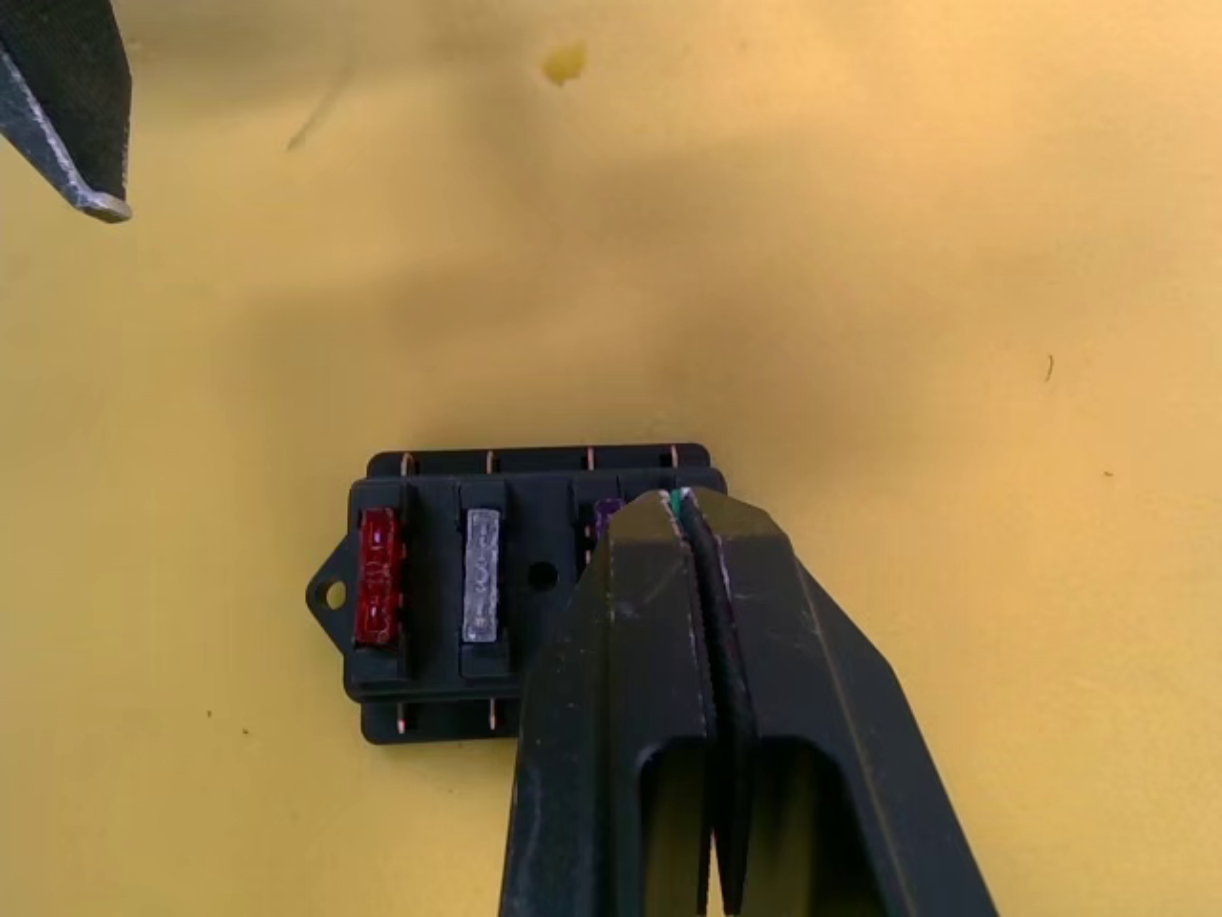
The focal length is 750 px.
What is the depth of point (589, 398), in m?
0.15
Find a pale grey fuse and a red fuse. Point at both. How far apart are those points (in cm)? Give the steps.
Pale grey fuse: at (482, 520), depth ≈ 12.6 cm
Red fuse: at (379, 558), depth ≈ 12.1 cm
Gap in the image plane ≈ 1.7 cm
Depth gap = 12.6 - 12.1 = 0.5 cm
Distance = √(gap in the image plane² + depth gap²) = √(1.7² + 0.5²) = 1.8 cm
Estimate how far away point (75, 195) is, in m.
0.08
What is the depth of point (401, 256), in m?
0.16
